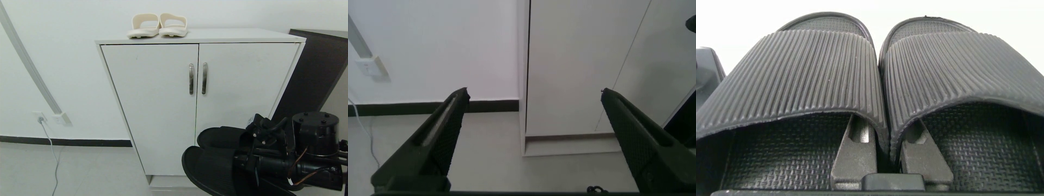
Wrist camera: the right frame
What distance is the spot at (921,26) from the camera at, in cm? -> ~16.0 cm
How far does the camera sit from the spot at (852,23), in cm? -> ~15.4 cm
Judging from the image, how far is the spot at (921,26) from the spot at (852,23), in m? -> ~0.062 m
